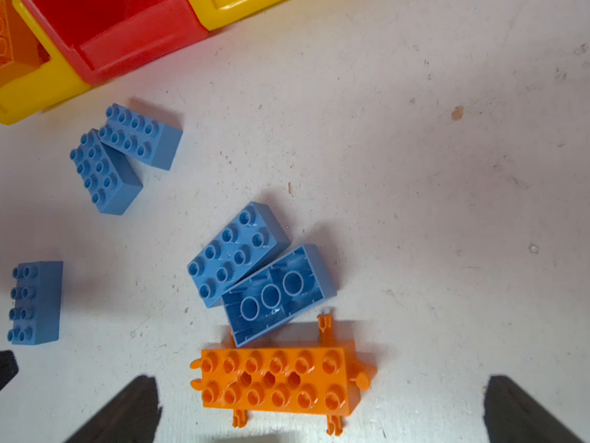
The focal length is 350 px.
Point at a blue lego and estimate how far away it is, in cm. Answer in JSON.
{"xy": [107, 175], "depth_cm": 27.4}
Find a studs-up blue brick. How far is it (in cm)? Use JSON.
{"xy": [250, 240], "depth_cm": 21.7}
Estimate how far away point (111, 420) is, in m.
0.075
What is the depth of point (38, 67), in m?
0.298
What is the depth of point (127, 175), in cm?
28.5
